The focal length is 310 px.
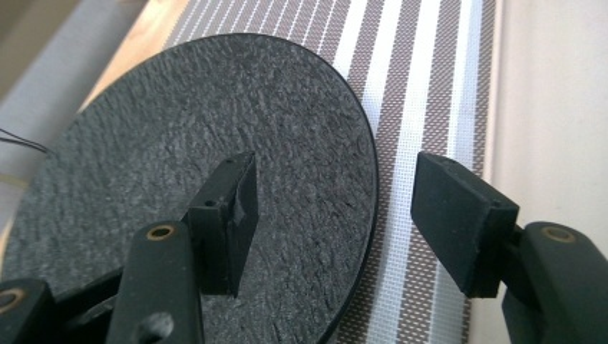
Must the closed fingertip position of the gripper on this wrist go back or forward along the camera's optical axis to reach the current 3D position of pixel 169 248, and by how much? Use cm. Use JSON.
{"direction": "back", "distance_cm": 4.9}

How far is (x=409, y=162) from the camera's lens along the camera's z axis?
0.150m

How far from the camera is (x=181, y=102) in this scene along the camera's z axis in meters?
0.197

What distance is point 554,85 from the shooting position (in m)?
0.141

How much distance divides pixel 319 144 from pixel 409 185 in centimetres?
4.7

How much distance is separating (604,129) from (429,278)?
9.4cm

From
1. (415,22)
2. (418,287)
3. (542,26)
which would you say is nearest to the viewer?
(418,287)

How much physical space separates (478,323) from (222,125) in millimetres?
153

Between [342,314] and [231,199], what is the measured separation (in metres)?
0.063

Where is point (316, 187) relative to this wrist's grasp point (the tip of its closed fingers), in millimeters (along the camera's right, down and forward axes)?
(-4, 5, 31)

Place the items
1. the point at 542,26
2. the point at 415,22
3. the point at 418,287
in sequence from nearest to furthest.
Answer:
the point at 418,287 → the point at 542,26 → the point at 415,22

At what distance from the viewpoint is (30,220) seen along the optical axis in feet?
0.591

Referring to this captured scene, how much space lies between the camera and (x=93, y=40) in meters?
1.380

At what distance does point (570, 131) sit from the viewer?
131 mm

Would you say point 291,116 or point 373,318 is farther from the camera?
point 291,116

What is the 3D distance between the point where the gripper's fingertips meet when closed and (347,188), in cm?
2.4

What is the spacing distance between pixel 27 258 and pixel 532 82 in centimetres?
27.4

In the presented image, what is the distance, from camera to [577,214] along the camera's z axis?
0.385 ft

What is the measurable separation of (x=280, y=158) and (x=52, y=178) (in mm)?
148

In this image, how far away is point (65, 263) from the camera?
0.167m

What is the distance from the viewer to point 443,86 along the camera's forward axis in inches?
6.34

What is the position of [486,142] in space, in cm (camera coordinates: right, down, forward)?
(8.0, -1.3, 13.6)

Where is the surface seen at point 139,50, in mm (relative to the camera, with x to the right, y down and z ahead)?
(-162, -119, 304)

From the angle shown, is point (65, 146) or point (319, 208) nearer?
point (319, 208)

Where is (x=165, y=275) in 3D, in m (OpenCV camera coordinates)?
(-0.025, 0.018, 0.055)

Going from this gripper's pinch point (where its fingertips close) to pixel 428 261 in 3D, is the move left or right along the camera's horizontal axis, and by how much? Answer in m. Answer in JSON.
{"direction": "right", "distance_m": 0.042}
